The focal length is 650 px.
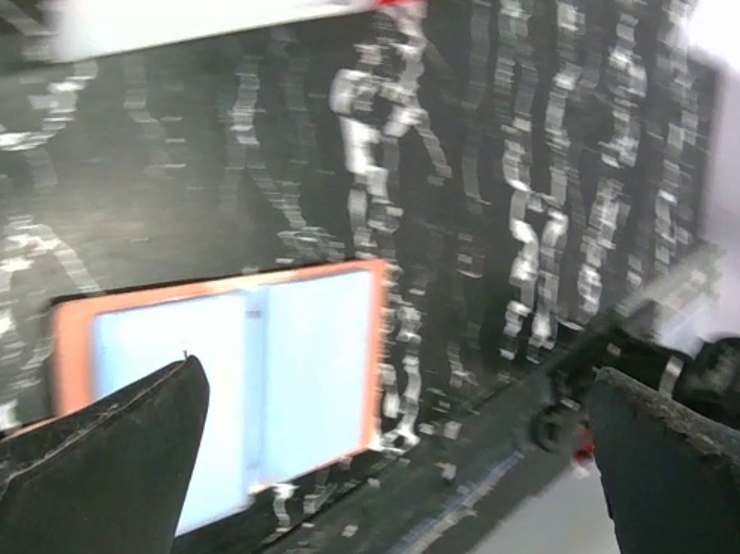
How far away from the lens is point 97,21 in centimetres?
17.2

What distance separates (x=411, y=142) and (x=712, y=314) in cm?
61.4

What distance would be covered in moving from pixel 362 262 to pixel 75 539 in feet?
0.765

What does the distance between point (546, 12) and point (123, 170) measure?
0.283 m

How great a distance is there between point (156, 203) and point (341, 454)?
6.32 inches

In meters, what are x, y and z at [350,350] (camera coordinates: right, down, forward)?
(-0.009, 0.036, 0.318)

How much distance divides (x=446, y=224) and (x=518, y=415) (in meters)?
0.189

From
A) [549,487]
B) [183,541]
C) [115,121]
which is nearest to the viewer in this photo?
[115,121]

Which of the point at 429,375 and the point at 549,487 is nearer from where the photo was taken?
the point at 429,375

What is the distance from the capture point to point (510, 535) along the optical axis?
1.687ft

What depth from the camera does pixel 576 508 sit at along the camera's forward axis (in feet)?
1.993

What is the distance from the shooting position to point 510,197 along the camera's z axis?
1.341 feet

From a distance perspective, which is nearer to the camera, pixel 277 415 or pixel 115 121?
pixel 115 121

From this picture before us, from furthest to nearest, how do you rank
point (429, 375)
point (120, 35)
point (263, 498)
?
point (429, 375), point (263, 498), point (120, 35)

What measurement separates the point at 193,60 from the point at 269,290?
0.095 metres

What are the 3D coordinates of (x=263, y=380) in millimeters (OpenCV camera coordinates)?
(-45, 45, 282)

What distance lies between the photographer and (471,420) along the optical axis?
1.415 ft

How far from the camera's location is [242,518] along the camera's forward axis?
301 mm

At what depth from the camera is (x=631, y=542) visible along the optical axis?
0.120m

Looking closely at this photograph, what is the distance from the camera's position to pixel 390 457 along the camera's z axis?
374 mm

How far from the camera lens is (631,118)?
0.513 metres

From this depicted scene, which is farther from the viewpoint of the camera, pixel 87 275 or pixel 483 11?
pixel 483 11

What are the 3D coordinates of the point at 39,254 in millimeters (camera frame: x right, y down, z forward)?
(-106, -7, 214)
